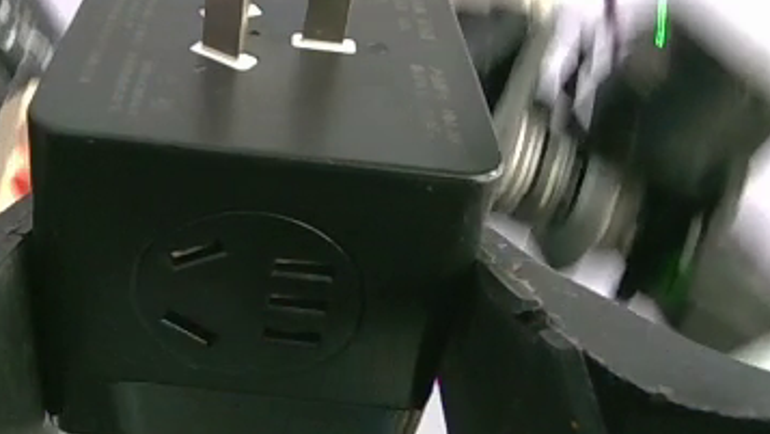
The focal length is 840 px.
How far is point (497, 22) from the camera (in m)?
0.291
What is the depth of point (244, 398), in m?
0.121
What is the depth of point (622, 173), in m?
0.347
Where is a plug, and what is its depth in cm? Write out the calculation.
Location: (264, 141)
Edge pixels: (33, 153), (484, 198)
Apparent size = √((484 − 33)² + (198 − 153)²) = 453 px
Actual size ≈ 5.5 cm
Distance from the camera = focal length × actual size / apparent size = 840 × 5.5 / 453 = 10.2 cm
